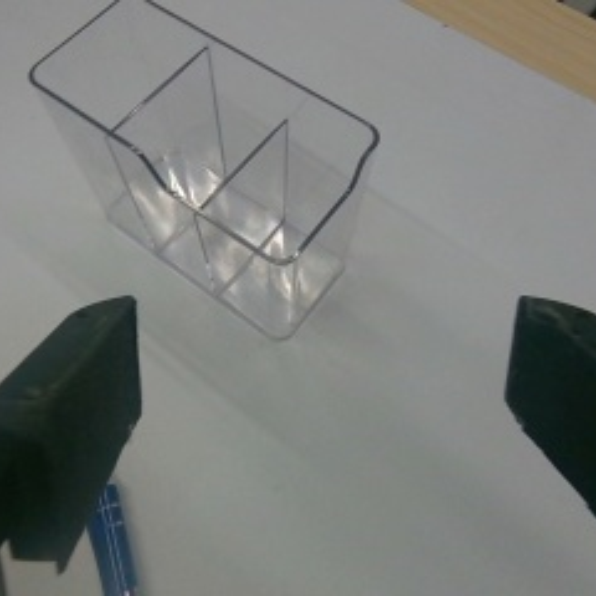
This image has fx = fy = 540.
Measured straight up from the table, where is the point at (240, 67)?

9.4 centimeters

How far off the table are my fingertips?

15.0 centimeters

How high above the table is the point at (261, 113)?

7.8 centimeters

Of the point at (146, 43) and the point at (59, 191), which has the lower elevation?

the point at (59, 191)

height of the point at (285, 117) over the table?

8.3 centimeters

